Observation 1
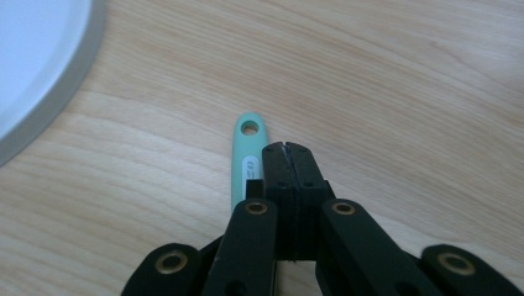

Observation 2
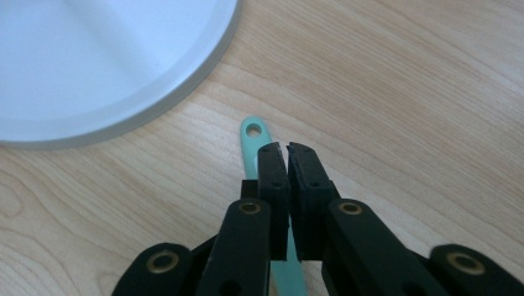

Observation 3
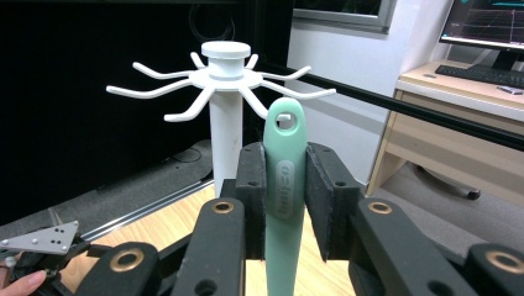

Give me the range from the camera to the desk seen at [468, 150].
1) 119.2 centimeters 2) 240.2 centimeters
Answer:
1) 119.2 centimeters
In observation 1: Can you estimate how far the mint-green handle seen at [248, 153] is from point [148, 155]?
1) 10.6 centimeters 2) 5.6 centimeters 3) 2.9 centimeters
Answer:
2) 5.6 centimeters
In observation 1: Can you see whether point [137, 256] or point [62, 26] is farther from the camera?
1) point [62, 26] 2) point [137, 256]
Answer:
1) point [62, 26]
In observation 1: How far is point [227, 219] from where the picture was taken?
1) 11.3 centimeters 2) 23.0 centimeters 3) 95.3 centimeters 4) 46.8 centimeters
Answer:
1) 11.3 centimeters
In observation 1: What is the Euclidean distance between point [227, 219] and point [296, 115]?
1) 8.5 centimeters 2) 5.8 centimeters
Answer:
2) 5.8 centimeters
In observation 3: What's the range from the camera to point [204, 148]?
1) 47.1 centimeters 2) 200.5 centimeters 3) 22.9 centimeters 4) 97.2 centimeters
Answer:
2) 200.5 centimeters
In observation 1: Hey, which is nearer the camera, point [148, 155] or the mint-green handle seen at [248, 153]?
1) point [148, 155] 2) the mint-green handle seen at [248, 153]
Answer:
2) the mint-green handle seen at [248, 153]
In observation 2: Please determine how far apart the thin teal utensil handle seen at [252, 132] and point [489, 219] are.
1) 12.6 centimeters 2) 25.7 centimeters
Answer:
1) 12.6 centimeters
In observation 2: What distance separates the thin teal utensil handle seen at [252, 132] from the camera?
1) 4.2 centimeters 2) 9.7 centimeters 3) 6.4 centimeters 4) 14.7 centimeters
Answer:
4) 14.7 centimeters
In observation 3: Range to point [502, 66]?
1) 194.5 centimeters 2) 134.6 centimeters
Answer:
2) 134.6 centimeters
